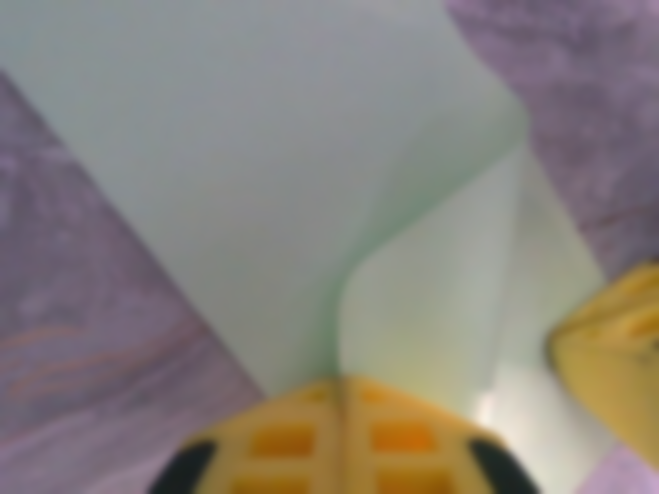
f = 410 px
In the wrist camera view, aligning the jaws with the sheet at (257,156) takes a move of 20 mm left and 50 mm up.
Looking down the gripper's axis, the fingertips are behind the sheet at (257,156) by 26 mm.
